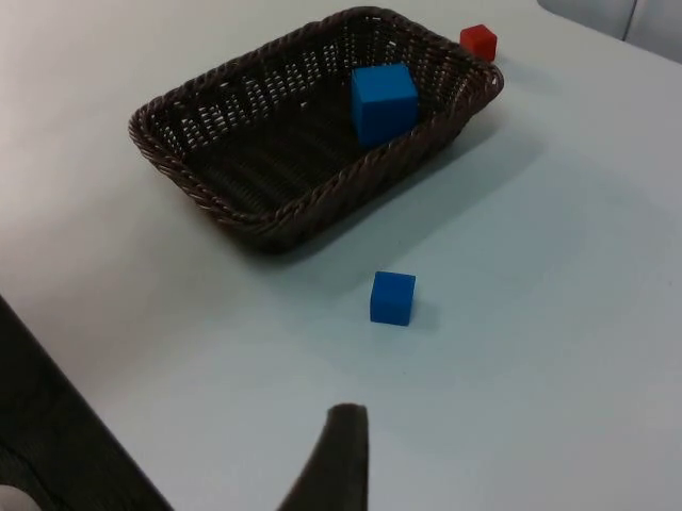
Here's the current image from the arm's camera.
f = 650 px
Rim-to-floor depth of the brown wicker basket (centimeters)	5.9 cm
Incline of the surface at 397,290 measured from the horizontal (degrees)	5°
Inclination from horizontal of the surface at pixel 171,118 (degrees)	70°
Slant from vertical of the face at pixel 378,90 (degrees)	88°
